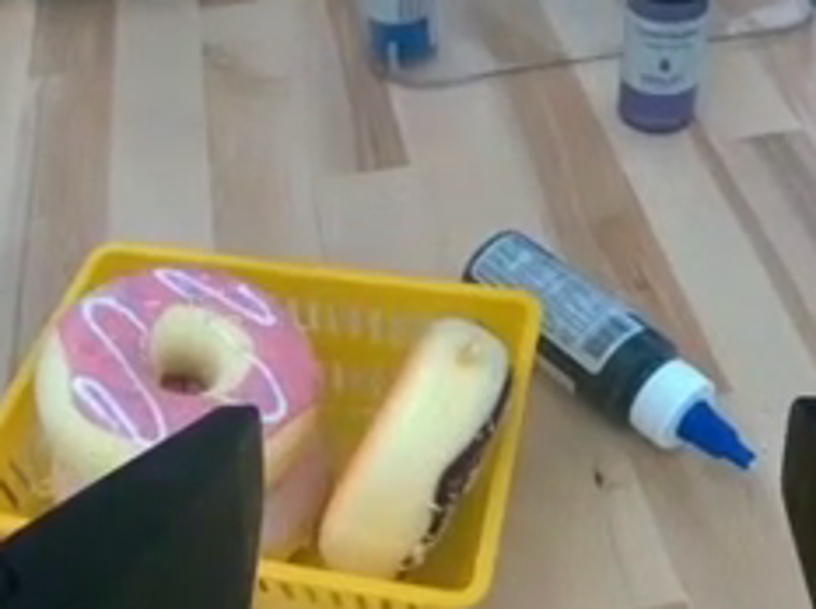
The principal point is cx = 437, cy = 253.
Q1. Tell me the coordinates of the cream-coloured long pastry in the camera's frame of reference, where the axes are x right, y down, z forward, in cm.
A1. (-0.6, 5.1, 29.9)

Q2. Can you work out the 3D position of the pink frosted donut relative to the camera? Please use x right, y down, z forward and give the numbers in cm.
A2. (-7.6, 4.0, 34.6)

